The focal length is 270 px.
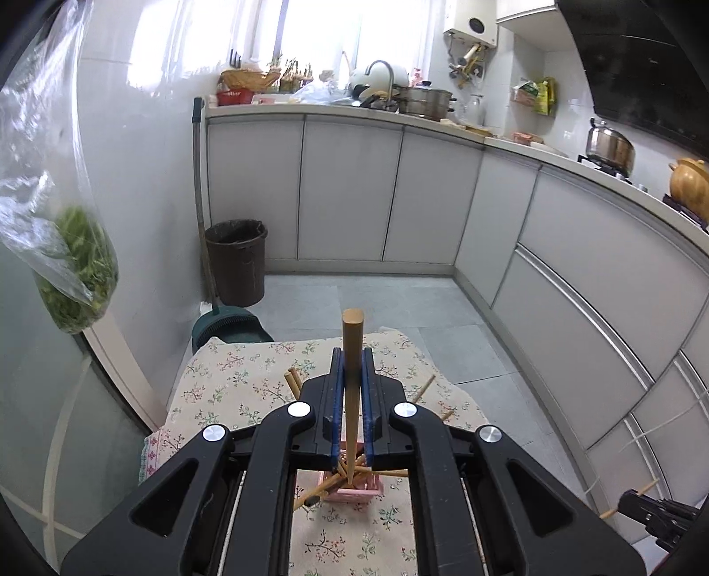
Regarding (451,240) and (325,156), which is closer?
(325,156)

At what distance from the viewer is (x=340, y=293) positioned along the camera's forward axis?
124.1 cm

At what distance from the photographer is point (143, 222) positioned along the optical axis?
537mm

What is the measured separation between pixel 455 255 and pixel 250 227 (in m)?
1.035

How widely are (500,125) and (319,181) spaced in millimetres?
1158

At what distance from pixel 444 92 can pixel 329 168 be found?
74.3 cm

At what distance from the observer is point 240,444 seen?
69mm

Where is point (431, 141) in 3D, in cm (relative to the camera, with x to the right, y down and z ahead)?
(33.3, -64.7, 102.8)

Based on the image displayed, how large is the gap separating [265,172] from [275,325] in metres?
0.622

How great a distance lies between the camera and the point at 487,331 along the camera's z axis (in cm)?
111.1

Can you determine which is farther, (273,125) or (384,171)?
(384,171)

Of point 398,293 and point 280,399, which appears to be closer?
point 280,399

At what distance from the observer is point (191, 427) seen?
36.9 centimetres

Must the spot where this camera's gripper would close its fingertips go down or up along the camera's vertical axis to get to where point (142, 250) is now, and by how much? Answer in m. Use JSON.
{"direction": "up", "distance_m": 0.137}

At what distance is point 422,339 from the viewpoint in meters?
1.040

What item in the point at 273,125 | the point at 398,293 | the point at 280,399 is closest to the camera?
the point at 280,399

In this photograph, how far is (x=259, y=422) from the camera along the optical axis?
0.407 meters

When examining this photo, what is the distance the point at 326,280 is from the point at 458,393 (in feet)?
3.000

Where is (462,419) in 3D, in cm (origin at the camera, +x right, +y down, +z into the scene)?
(20.8, 24.9, 45.6)

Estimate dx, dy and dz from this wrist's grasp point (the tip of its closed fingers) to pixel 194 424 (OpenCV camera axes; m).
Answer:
(-0.280, 0.201, 0.245)

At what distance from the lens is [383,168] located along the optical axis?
107.7 centimetres

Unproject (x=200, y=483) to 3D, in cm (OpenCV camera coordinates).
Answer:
(-3.6, 4.6, 4.5)

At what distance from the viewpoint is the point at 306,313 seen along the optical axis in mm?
1096

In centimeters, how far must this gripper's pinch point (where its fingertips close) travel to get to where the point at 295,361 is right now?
42.6

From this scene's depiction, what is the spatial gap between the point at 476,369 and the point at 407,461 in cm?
99.4

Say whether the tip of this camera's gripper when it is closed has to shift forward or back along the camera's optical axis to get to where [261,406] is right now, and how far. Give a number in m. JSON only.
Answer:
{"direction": "forward", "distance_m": 0.303}

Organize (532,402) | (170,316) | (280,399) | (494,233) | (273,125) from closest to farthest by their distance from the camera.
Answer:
1. (280,399)
2. (170,316)
3. (532,402)
4. (273,125)
5. (494,233)
